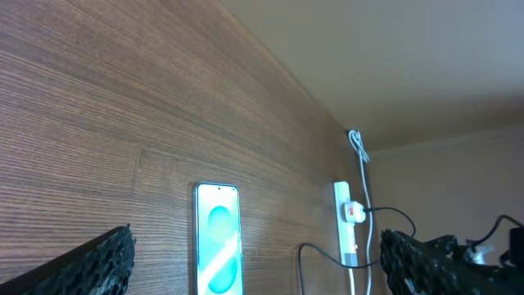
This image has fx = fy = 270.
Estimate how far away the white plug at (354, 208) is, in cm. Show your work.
Real span ≈ 4.8 cm
Opposite edges: (354, 201), (354, 222)
Span in the image = 222 - 201 = 21 px
Depth = focal length * real span / span in the image = 270 * 4.8 / 21 = 61.7 cm
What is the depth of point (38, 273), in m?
0.061
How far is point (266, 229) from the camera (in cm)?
39.7
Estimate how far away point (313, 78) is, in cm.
62.9
